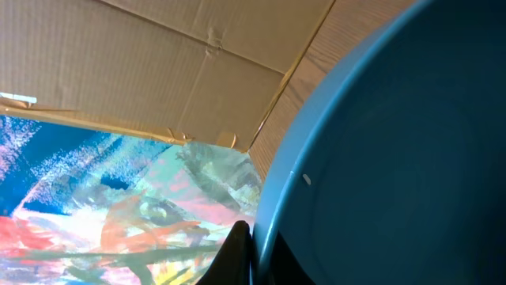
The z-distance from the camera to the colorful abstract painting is 58 centimetres.
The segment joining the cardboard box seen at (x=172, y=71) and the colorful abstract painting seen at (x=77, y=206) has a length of 39 centimetres.
